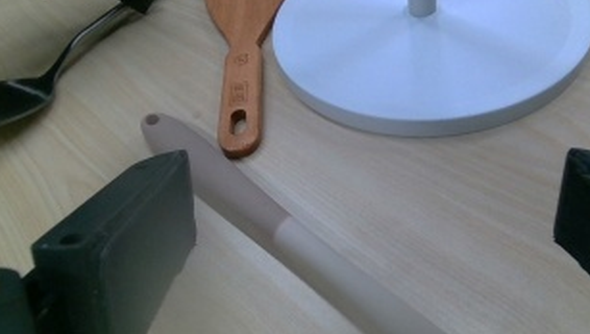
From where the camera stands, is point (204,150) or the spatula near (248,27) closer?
Point (204,150) is closest.
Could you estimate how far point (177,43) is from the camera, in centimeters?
32.1 centimeters.
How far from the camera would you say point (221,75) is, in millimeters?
Roughly 284 millimeters from the viewpoint.
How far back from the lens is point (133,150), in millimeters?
259 millimeters from the camera.
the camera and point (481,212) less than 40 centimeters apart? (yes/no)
yes
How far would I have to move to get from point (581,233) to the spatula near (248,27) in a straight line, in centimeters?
About 26.5 centimeters, straight-line.
